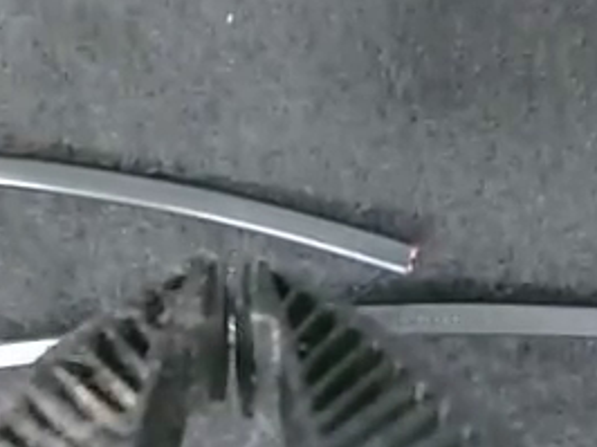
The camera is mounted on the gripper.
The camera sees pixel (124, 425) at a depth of 0.100m.
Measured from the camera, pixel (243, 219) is 0.155m away.
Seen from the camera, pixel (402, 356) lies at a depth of 0.112m.
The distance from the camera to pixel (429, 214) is 0.155m.
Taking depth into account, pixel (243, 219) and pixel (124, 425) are 0.059m apart.
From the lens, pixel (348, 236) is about 0.156m away.
